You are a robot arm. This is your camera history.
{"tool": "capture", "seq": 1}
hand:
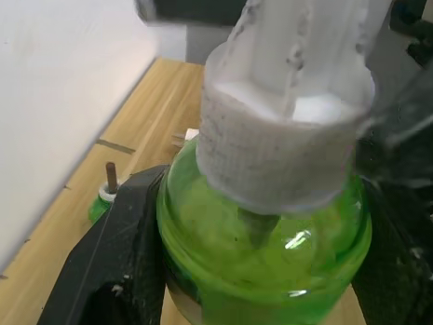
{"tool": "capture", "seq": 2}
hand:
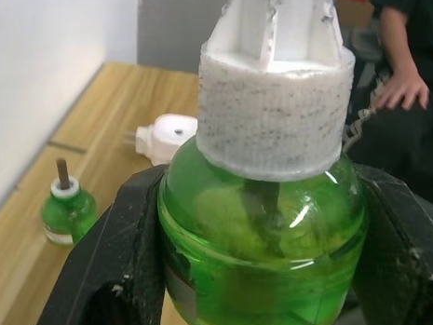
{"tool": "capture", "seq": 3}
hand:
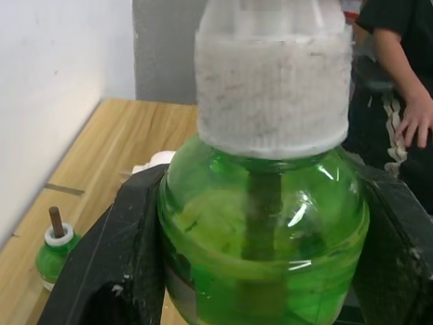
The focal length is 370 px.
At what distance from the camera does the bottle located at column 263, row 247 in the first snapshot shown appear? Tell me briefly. Roughly 6.1 centimeters from the viewpoint.
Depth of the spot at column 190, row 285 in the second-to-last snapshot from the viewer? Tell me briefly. I'd estimate 7.1 centimeters.
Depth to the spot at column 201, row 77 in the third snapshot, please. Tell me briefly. Its depth is about 6.1 centimeters.
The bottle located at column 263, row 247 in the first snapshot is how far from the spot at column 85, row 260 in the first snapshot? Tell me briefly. Close to 3.0 centimeters.
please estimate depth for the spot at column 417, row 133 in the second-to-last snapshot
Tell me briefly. It's about 85.6 centimeters away.
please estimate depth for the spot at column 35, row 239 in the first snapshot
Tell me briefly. About 31.3 centimeters from the camera.
